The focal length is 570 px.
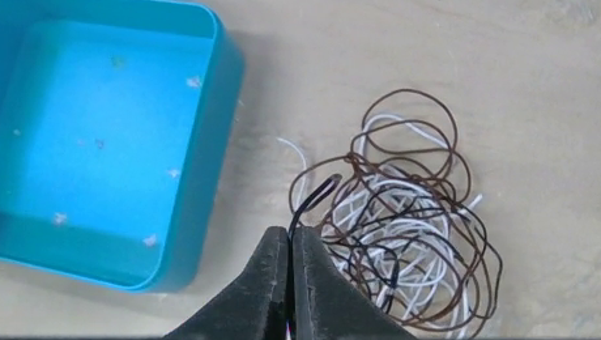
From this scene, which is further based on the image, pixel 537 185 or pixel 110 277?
pixel 110 277

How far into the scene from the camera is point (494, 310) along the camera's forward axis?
34.8 cm

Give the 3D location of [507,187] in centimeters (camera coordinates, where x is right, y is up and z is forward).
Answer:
(13.2, -1.1, 36.3)

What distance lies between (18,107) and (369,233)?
0.281 metres

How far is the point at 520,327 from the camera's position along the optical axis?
0.344 m

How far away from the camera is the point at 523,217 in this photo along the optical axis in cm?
35.7

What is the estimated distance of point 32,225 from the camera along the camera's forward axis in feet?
1.339

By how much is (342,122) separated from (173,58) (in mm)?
135

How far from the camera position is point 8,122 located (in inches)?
16.88

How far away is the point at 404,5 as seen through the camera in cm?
40.1

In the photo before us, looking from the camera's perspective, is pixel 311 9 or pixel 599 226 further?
pixel 311 9

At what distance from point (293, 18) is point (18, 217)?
24.7cm

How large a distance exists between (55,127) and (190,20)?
0.134m

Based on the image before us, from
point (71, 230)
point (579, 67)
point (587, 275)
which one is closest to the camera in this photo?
point (587, 275)

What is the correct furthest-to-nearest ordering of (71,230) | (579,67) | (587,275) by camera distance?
(71,230) > (579,67) > (587,275)

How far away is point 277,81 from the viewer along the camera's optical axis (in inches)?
15.89

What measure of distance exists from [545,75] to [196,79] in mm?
239

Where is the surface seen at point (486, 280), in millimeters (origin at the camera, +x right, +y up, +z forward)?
(116, -69, 353)

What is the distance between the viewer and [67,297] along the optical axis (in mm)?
394

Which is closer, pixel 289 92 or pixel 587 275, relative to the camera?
pixel 587 275

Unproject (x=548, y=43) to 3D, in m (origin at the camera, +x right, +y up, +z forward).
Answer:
(0.165, 0.084, 0.379)

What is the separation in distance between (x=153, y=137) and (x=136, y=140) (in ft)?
0.043

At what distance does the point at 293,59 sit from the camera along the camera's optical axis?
405 mm
